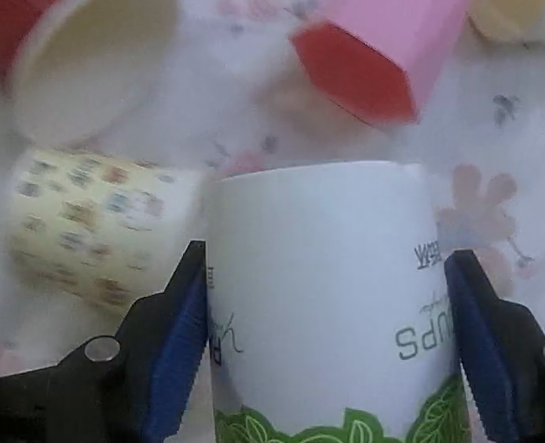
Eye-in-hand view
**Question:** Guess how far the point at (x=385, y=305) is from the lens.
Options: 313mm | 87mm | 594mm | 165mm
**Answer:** 87mm

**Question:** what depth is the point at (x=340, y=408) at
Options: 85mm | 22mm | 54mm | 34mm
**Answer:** 85mm

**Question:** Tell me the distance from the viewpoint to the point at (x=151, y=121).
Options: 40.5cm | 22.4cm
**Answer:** 22.4cm

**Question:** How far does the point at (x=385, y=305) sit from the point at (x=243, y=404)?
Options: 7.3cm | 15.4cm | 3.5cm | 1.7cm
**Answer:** 3.5cm

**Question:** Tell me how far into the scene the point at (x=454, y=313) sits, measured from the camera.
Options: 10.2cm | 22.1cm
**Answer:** 10.2cm

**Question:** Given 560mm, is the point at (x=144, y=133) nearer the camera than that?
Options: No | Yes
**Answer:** Yes

